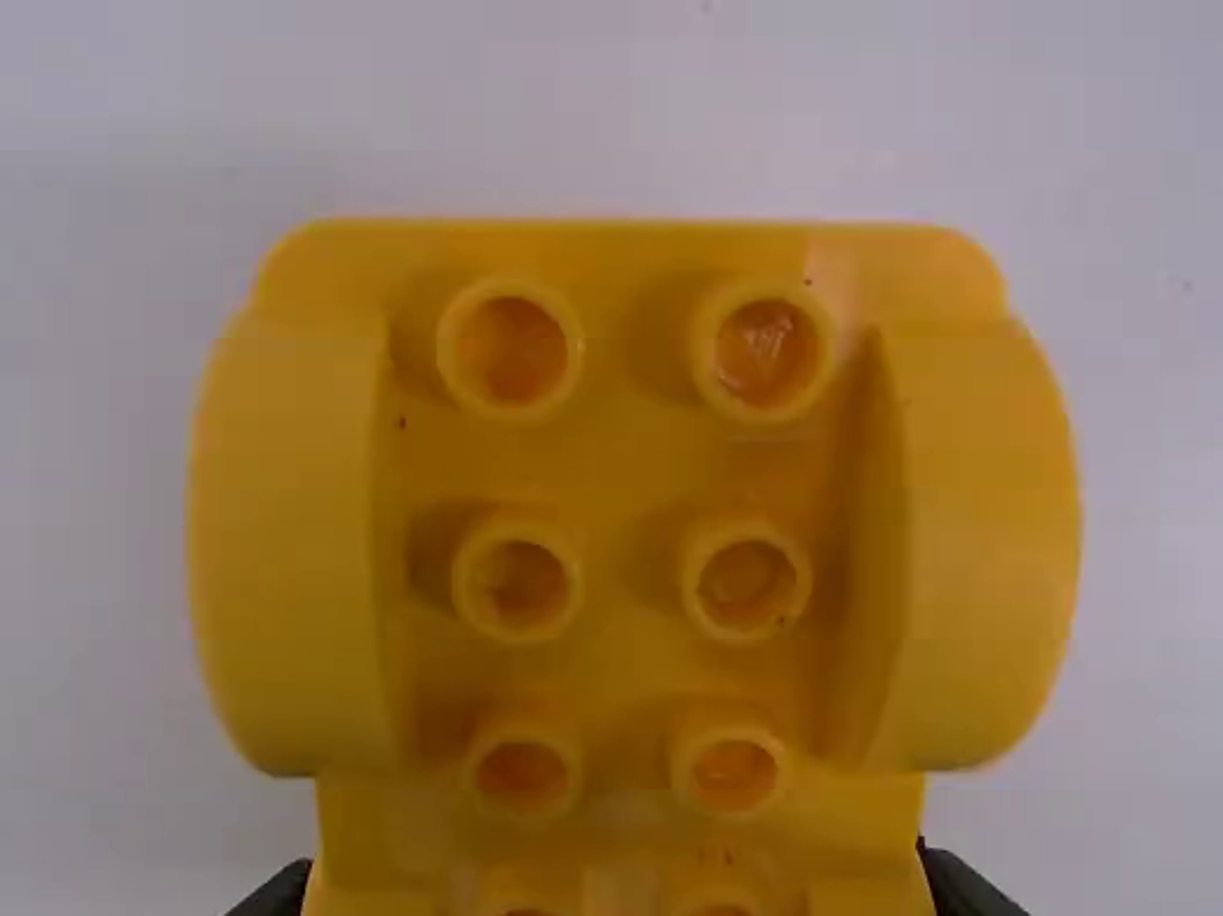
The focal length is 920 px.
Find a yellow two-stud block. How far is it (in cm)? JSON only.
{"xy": [625, 546], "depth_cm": 6.9}
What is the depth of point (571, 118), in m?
0.116
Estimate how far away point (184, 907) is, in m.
0.138
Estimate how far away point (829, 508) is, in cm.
6.9
